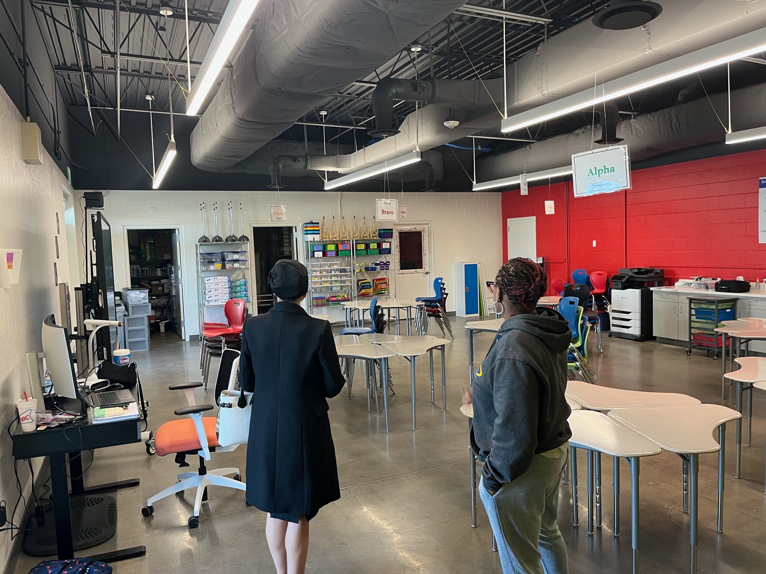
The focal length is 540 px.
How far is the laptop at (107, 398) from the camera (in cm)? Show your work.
Opposite edges: (86, 401), (133, 396)
True span ≈ 28.4 cm
Span in pixels = √((133 − 86)² + (401 − 396)²) = 47 px
Distance = focal length × true span ÷ span in pixels = 540 × 28.4 ÷ 47 = 326.3 cm
